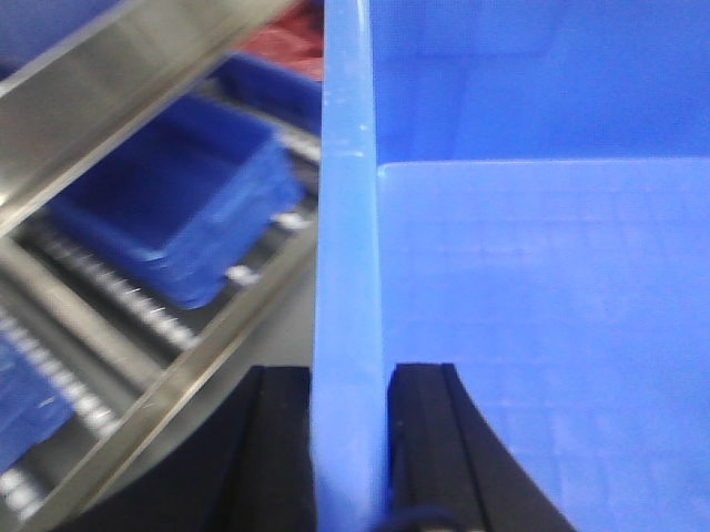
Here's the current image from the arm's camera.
Input: Looking at this photo, is point [636, 163] or point [424, 57] farther from where the picture was taken?
Output: Point [636, 163].
Input: How far away from the viewer does point [377, 388] sit (inches)?
Output: Around 4.1 inches.
Input: Is point [182, 267] less than 14 inches away from where the picture was taken?
Output: Nope.
